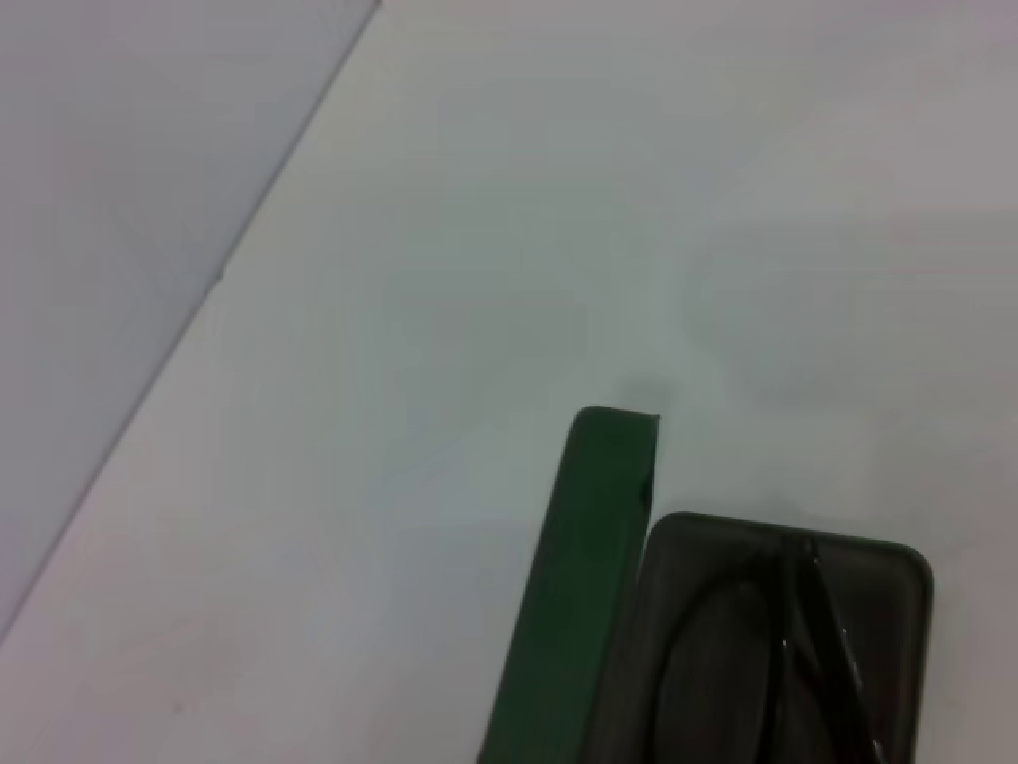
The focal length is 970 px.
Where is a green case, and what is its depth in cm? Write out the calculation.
Location: (581, 581)
Edges: (528, 579), (623, 605)
Apparent size = sqrt((623 - 528)**2 + (605 - 579)**2) = 98 px
Real size ~ 1.8 cm
Distance from the camera = focal length * real size / apparent size = 970 * 1.8 / 98 = 17.8 cm
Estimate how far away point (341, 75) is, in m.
0.39
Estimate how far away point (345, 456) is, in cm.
30.2
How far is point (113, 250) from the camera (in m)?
0.32
